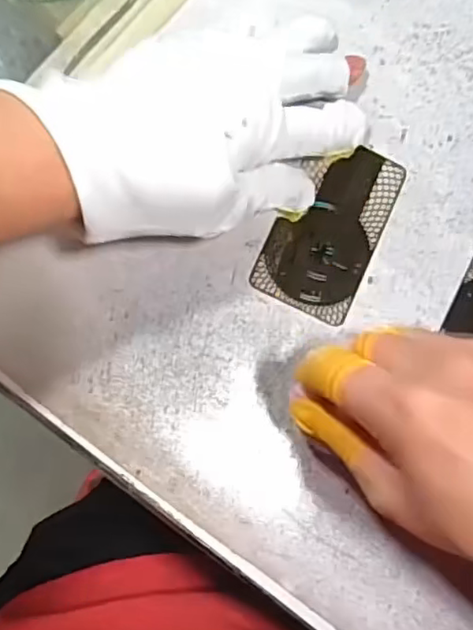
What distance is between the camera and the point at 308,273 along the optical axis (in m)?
0.29

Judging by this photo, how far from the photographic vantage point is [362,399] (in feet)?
0.70

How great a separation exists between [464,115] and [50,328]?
22.7 cm

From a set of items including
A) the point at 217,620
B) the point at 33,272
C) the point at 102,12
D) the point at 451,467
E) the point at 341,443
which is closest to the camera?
the point at 451,467

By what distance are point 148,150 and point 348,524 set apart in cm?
18.2

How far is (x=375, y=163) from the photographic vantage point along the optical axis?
311 mm

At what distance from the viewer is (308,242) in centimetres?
29.7

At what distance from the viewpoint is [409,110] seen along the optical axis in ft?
1.04

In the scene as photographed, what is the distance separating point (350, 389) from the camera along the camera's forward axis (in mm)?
216

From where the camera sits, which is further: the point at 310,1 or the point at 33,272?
the point at 310,1

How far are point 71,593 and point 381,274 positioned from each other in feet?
0.85

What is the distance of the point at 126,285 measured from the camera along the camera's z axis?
282 mm

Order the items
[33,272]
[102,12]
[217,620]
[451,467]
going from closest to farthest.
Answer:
1. [451,467]
2. [33,272]
3. [102,12]
4. [217,620]

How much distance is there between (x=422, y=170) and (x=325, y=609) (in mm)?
213

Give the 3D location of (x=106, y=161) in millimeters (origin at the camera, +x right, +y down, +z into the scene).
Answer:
(-46, -54, 224)

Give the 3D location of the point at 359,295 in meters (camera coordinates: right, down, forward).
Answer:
(0.058, -0.009, 0.298)

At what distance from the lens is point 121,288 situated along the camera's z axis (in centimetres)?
28.1

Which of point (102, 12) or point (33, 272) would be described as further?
point (102, 12)

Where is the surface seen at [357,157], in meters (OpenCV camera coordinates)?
(0.059, -0.076, 0.312)

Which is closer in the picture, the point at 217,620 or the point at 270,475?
the point at 270,475

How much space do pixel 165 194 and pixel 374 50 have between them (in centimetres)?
15.1

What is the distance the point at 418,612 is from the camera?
0.908 ft

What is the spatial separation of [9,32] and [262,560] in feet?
0.88
